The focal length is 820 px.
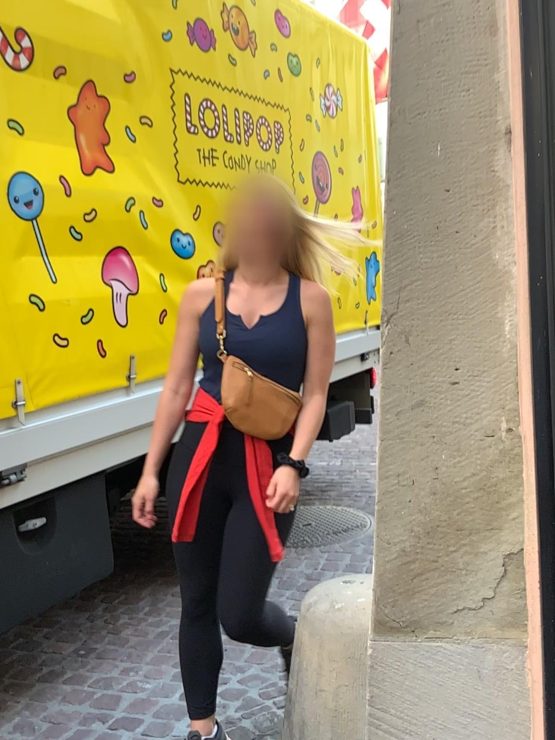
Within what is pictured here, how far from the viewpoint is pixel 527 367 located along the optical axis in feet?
3.48

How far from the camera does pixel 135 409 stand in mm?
3055

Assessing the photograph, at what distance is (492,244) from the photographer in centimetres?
113

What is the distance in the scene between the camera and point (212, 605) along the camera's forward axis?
7.23 feet

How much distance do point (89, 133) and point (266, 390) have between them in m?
1.26

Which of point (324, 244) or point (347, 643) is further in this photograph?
point (324, 244)

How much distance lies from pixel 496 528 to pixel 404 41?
2.30ft

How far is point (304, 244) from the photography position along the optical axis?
2.15 meters

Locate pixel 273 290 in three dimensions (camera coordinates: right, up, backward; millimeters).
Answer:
(-9, 208, -2139)

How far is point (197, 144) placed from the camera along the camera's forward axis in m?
3.33

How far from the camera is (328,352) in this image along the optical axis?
2.19 m

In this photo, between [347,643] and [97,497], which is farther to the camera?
[97,497]

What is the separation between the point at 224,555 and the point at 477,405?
117cm

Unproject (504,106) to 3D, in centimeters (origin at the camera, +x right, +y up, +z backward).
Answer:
(31, 36, -110)

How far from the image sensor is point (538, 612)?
1041 mm

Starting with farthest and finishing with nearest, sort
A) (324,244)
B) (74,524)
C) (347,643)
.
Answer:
(74,524), (324,244), (347,643)

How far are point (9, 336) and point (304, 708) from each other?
1.32m

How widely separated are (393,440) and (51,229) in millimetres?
1769

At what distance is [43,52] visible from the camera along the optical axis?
2.57 m

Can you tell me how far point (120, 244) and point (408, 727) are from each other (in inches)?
83.6

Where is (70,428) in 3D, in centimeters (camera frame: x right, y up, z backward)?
(-67, -19, -269)

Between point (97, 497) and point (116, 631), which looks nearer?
point (97, 497)

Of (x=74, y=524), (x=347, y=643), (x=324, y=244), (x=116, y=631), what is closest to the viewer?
(x=347, y=643)
